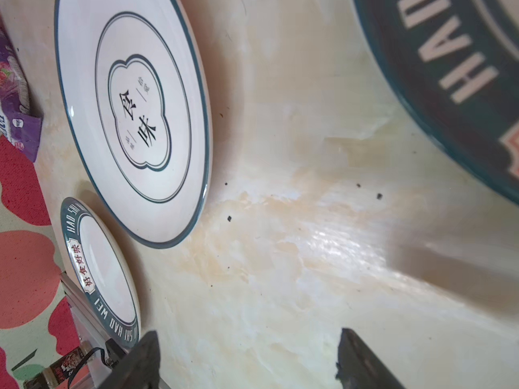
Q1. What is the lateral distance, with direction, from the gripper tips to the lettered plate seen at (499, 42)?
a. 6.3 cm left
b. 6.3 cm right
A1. b. 6.3 cm right

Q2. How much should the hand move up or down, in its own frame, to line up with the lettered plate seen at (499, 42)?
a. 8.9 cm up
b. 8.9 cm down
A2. a. 8.9 cm up

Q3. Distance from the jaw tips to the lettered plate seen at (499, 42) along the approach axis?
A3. 1.4 cm

